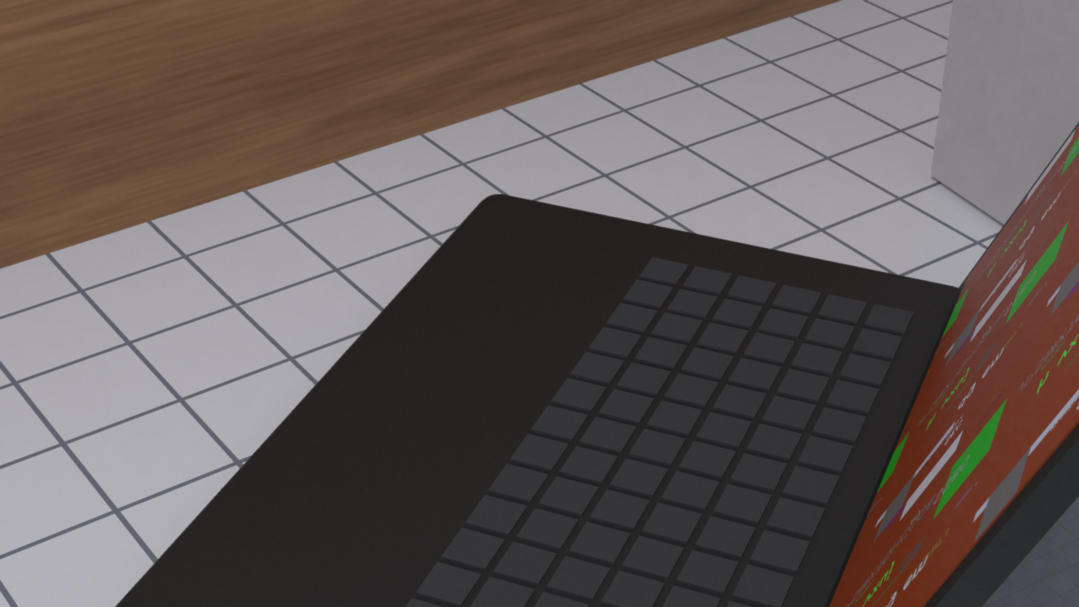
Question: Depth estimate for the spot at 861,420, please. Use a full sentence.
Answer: The camera is separated from the spot at 861,420 by 66.0 cm.

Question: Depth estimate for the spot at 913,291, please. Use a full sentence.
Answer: The camera is separated from the spot at 913,291 by 73.6 cm.

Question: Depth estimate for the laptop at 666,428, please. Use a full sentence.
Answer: The camera is separated from the laptop at 666,428 by 65.7 cm.

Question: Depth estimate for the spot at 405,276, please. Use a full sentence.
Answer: The camera is separated from the spot at 405,276 by 77.5 cm.

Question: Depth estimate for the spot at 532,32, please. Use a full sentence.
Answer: The camera is separated from the spot at 532,32 by 89.7 cm.

